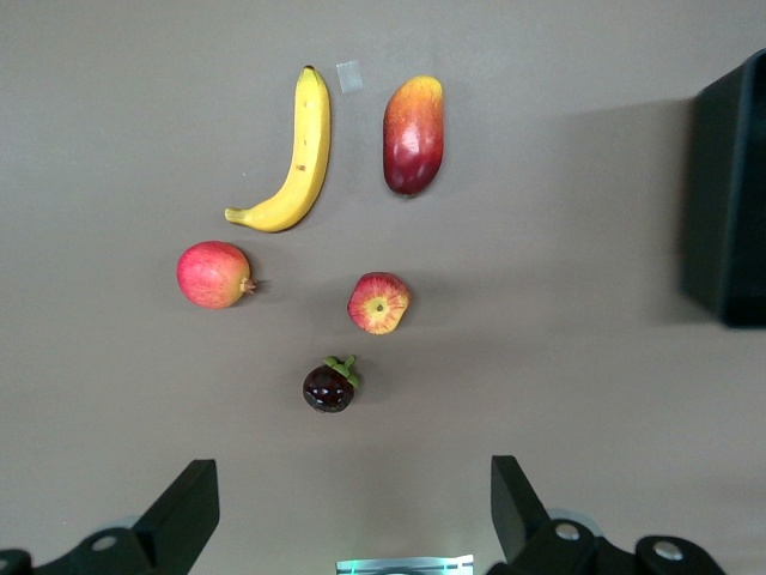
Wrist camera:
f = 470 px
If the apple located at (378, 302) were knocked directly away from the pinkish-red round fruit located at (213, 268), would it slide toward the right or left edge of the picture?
Right.
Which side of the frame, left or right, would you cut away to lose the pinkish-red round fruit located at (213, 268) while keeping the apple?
Left.
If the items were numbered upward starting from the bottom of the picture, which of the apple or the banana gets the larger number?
The banana.
